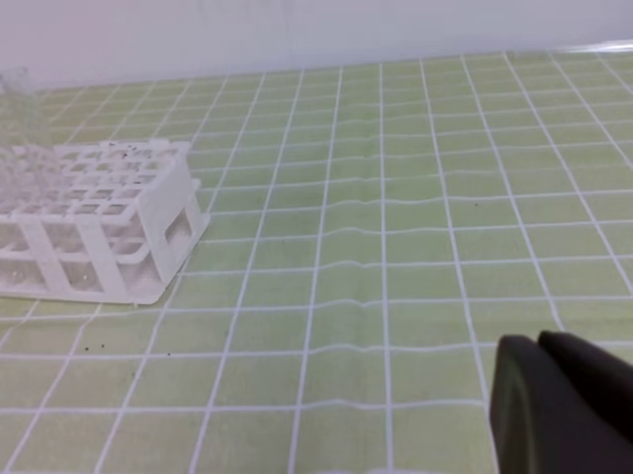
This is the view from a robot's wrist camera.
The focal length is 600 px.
What's the camera's distance to the point at <295, 192>?
(A) 0.501 meters (B) 0.992 meters (C) 1.966 meters
Answer:
A
Between the point at <539, 238> and the point at <440, 47>, which is further from where the shot was taken?
(A) the point at <440, 47> (B) the point at <539, 238>
Answer:
A
Is the point at <407, 145> more distant from the camera than 0.3 meters?
(A) Yes (B) No
Answer:
A
In terms of distance to the camera, which is greater: the point at <501, 53> or the point at <38, 413>?
(A) the point at <38, 413> (B) the point at <501, 53>
Answer:
B
Estimate the camera's range to the point at <334, 360>.
(A) 0.222 meters (B) 0.335 meters (C) 0.506 meters (D) 0.763 meters
Answer:
B
I'd like to know the distance between the point at <407, 145> and the point at <501, 53>.
(A) 0.149 meters (B) 0.255 meters
Answer:
B
Please compute the straight-line distance between the point at <295, 192> and the point at <539, 238>.
(A) 0.195 meters (B) 0.099 meters
Answer:
A
